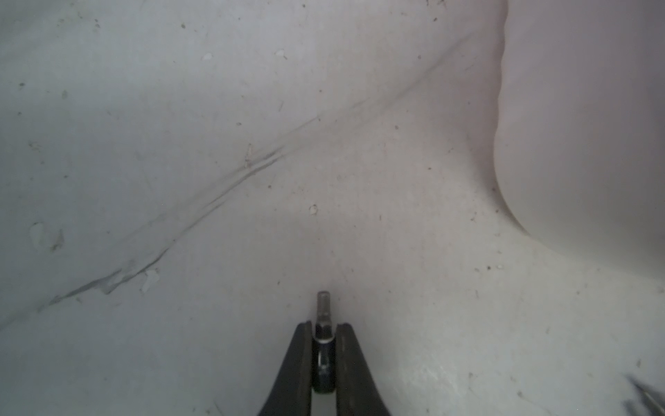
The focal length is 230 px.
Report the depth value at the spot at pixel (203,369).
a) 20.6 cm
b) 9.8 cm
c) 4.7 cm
b

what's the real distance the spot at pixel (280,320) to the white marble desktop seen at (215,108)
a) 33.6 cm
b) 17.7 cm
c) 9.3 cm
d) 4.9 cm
c

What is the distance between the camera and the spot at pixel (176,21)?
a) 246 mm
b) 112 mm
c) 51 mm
b

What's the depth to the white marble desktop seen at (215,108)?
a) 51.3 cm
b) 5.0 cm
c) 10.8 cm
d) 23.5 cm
c

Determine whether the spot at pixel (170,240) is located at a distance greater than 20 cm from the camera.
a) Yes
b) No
b

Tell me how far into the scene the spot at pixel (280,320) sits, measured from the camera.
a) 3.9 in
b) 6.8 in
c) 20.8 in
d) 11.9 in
a

